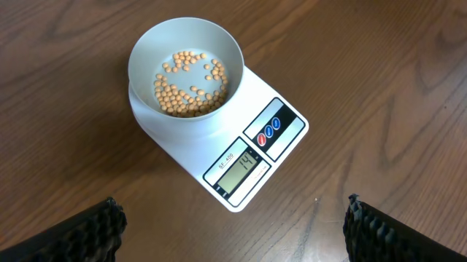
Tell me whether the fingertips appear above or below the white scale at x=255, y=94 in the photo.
below
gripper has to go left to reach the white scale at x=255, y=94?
no
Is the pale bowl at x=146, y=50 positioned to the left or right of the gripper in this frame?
left
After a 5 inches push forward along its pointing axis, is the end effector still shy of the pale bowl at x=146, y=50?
yes
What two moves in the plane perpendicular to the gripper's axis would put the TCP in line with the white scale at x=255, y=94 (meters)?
0.026 to the right, 0.022 down
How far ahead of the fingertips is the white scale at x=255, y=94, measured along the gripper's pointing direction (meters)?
0.228
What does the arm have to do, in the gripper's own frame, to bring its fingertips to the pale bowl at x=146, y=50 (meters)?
0.098 to the left, 0.037 up, 0.202 forward
